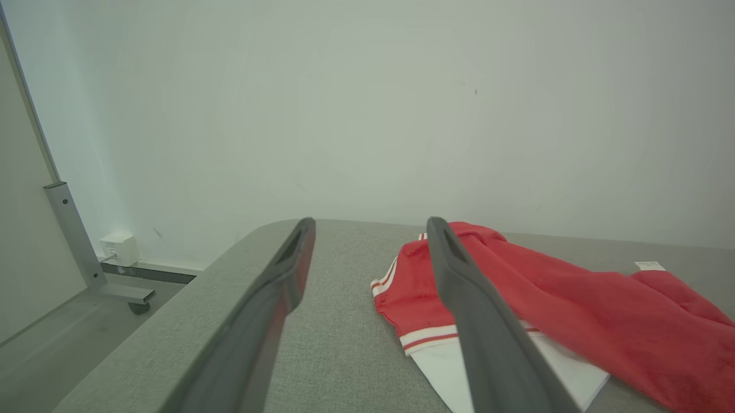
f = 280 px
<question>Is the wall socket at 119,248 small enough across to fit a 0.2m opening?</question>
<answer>yes</answer>
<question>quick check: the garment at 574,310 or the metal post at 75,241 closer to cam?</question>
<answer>The garment is closer.</answer>
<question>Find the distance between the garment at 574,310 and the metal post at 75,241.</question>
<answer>I'd say 102.7cm.</answer>
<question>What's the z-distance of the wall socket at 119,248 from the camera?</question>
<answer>About 80.2cm.</answer>
